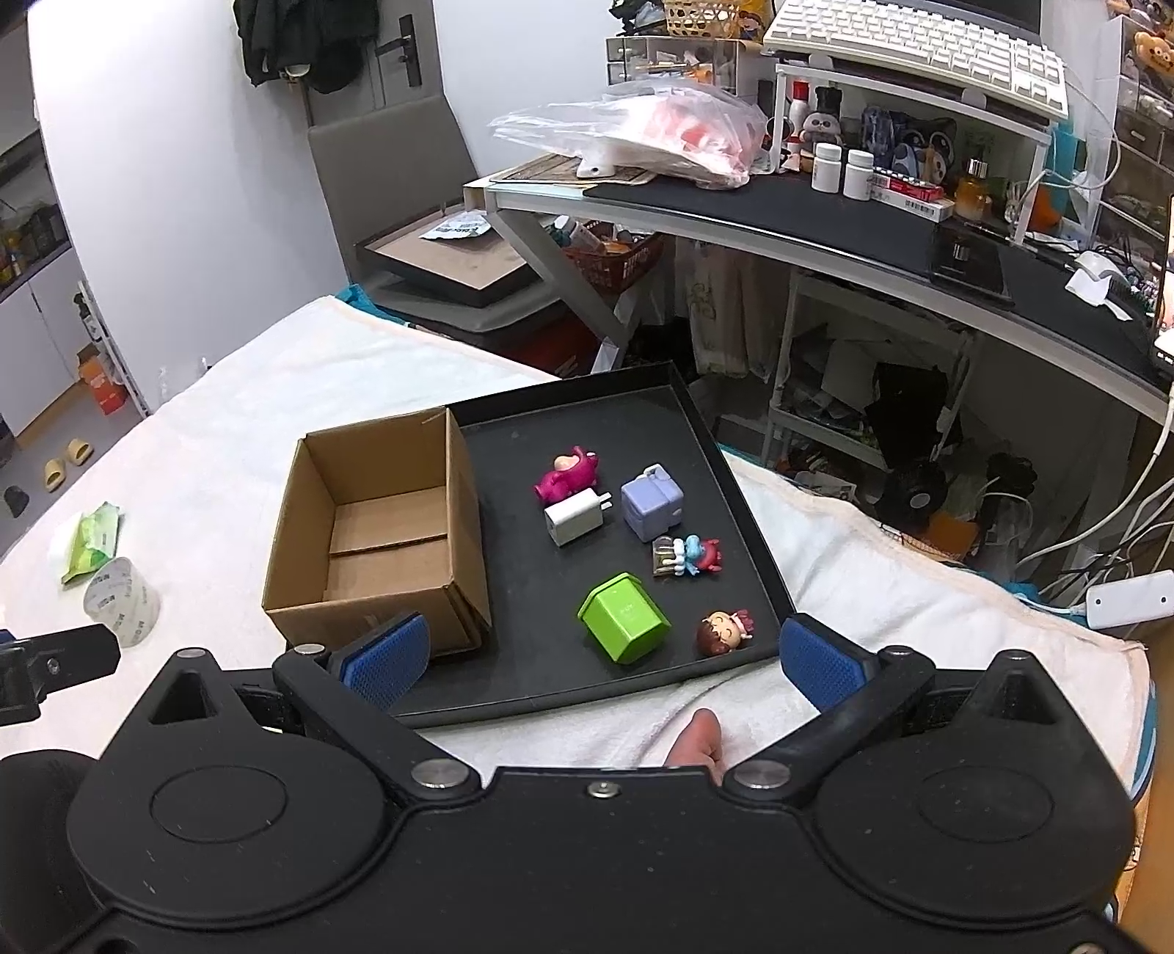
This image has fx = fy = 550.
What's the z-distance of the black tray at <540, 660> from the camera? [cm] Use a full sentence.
Relative to the camera, the black tray at <540, 660> sits at a depth of 39.8 cm.
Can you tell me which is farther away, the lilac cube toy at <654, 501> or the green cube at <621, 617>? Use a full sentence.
Between the green cube at <621, 617> and the lilac cube toy at <654, 501>, the one that lies farther from the camera is the lilac cube toy.
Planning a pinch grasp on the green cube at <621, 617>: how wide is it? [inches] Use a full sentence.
The breadth of the green cube at <621, 617> is about 1.9 in.
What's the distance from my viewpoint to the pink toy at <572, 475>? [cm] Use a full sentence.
The z-distance from the camera to the pink toy at <572, 475> is 49.1 cm.
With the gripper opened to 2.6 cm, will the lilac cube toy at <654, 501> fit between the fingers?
No
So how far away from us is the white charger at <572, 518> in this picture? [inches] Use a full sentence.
From the viewpoint of this photo, the white charger at <572, 518> is 17.9 in away.
